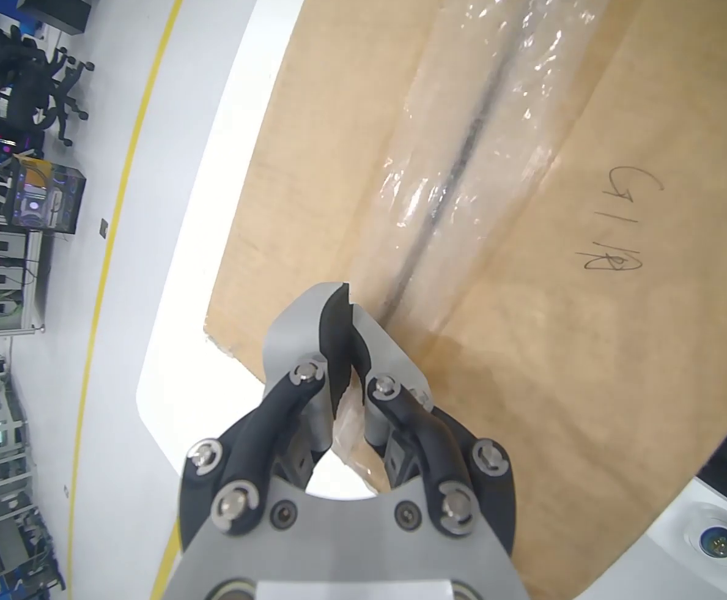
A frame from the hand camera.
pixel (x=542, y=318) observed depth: 4.3 inches
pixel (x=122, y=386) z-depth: 71.3 inches
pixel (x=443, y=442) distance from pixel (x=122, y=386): 96.4 inches
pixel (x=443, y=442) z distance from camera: 2.7 inches
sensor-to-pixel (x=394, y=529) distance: 2.3 inches
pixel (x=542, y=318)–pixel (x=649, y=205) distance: 1.9 inches
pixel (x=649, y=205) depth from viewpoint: 3.7 inches
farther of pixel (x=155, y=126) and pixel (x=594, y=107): Pixel (x=155, y=126)
